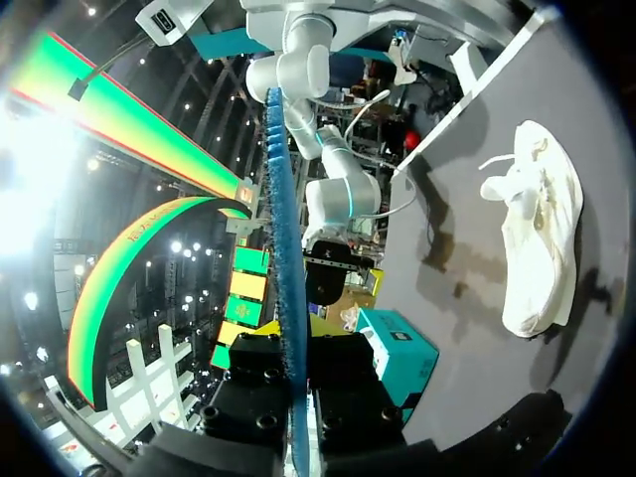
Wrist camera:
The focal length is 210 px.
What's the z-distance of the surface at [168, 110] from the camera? Approx. 3.60 m
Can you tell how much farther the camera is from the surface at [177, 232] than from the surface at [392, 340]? Approx. 4.47 m
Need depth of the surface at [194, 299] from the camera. Approx. 5.88 m
